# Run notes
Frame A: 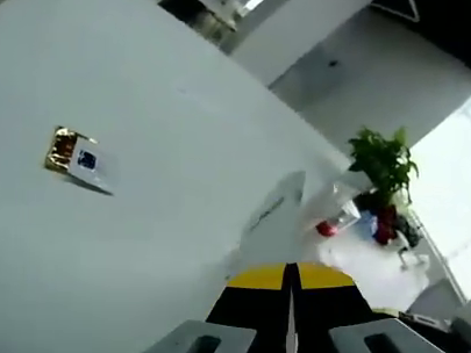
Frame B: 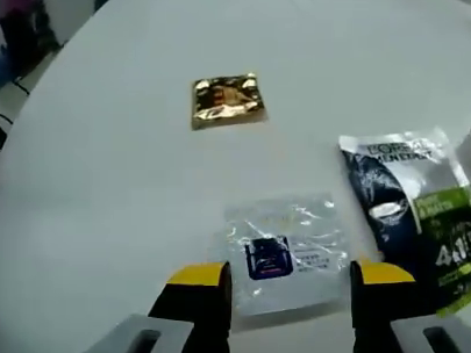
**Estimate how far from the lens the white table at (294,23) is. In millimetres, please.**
293

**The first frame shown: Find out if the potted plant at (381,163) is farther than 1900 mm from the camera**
Nope.

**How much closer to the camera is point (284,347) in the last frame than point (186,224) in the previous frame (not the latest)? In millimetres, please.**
202

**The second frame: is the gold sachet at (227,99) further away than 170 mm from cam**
Yep.

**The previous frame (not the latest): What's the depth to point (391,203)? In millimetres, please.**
931

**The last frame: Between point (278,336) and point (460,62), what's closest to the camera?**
point (278,336)

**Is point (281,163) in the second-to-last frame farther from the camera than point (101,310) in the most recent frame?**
Yep.

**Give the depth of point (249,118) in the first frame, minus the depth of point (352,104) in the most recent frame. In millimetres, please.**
528

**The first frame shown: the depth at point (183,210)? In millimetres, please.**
328

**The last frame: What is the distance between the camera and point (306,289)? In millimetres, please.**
115

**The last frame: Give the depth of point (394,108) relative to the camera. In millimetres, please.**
197

